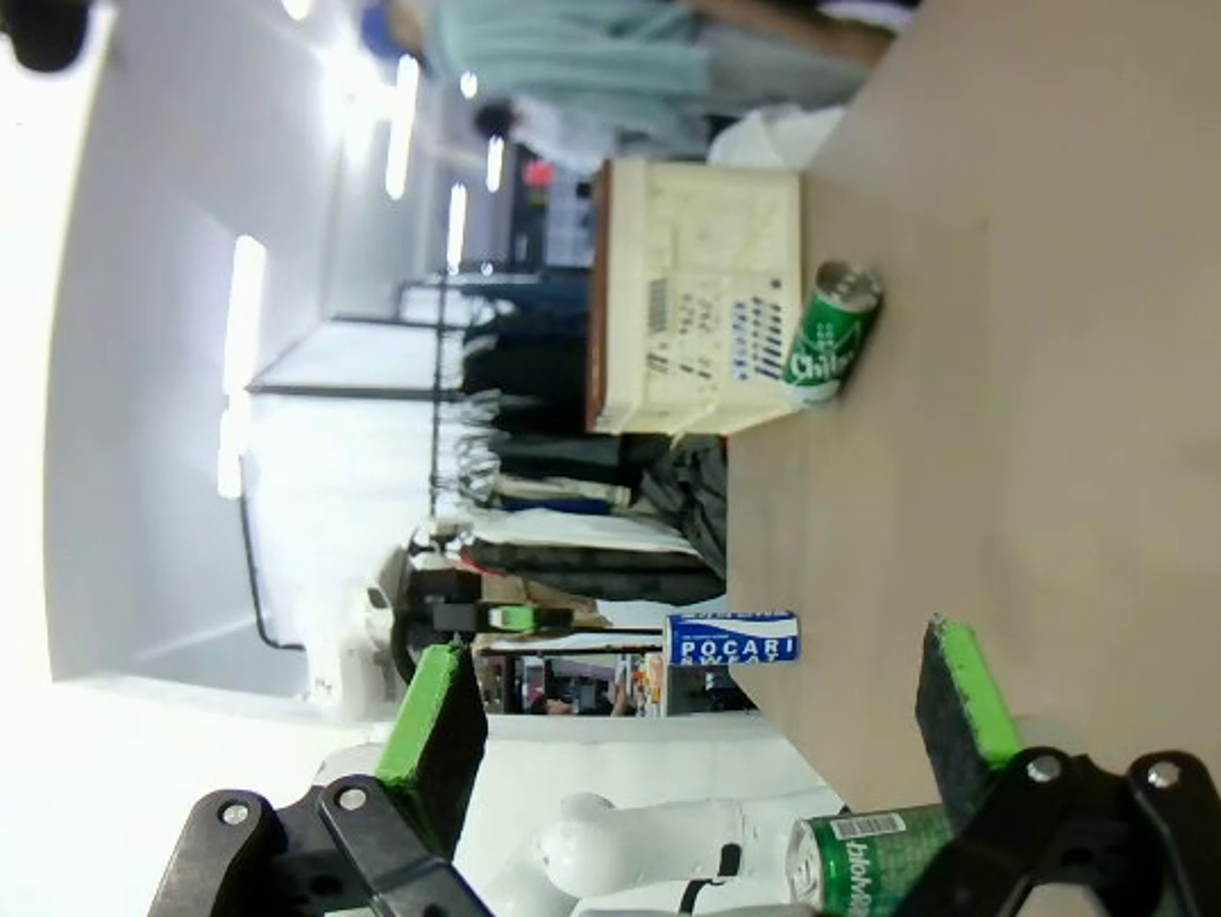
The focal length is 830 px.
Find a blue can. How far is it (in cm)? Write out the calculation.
Position in the image: (738, 636)
Endpoints: (666, 638), (797, 638)
Size in the image = 797 - 666 = 131 px
Real size ~ 13.2 cm
Distance from the camera = focal length * real size / size in the image = 830 * 13.2 / 131 = 83.6 cm
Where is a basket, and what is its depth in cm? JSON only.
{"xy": [702, 253], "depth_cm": 81.1}
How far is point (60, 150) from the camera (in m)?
1.884
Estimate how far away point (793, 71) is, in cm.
178.6
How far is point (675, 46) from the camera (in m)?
1.693
